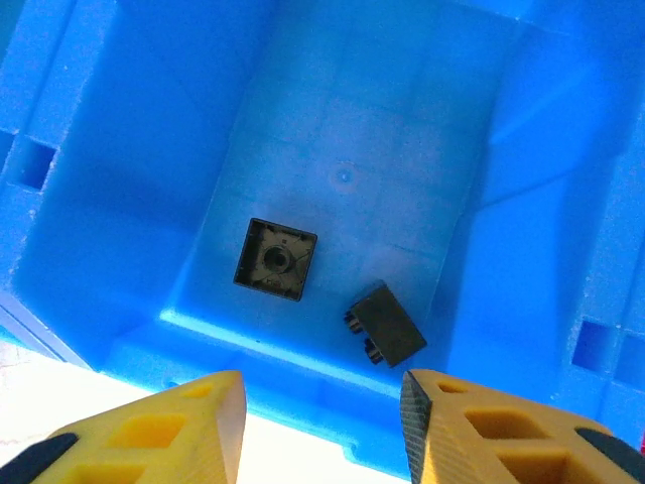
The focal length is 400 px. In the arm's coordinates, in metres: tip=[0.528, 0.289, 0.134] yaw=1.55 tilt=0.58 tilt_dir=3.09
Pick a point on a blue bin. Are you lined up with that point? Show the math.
Blue bin: at (131, 131)
Where the gripper would land: (319, 339)
Gap right in the image ≈ -0.060 m
Gap up in the image ≈ 0.074 m
Image right, in the arm's axes = (cos(yaw), sin(yaw)) = (cos(1.55), sin(1.55)) = (0.021, 1.000)
Image up, in the arm's axes = (-sin(yaw), cos(yaw)) = (-1.000, 0.021)
Move = gap right * image right + gap up * image up = -0.060 * (0.021, 1.000) + 0.074 * (-1.000, 0.021) = (-0.075, -0.058) m
Goal = tip + move = (0.528, 0.289) + (-0.075, -0.058) = (0.453, 0.231) m
Distance to move = sqrt((-0.075)^2 + (-0.058)^2) = 0.095 m
Lined up (within 0.02 m)? 0.095 >= 0.02, so no
